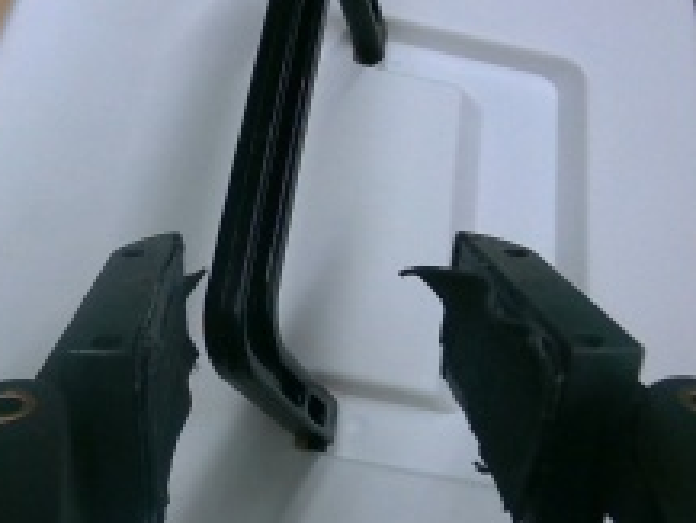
From where the picture was taken, the point at (376,117) is about 7.5 in away.
From where the picture was taken, the point at (399,139) is about 7.5 in away.
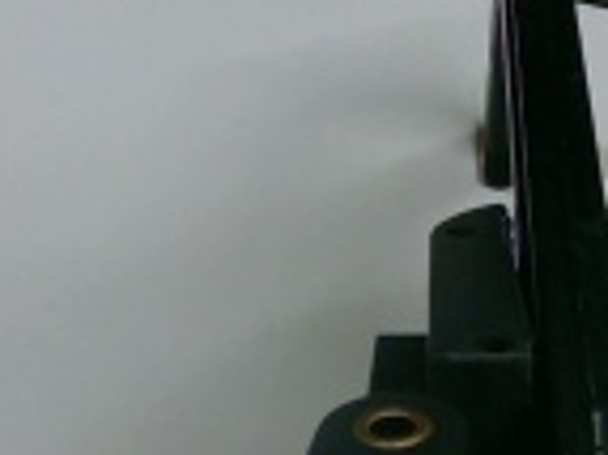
From where the picture was taken, the point at (299,231) is about 7.9 in away.
From where the picture was taken, the point at (227,159) is about 8.2 in away.
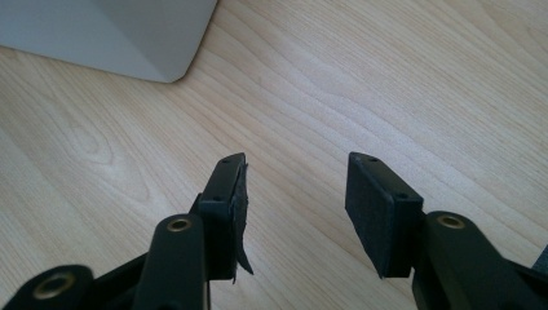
From where the picture was taken, the point at (119,58) is about 6.5 in away.
From where the picture was taken, the point at (283,215) is about 6.5 in away.
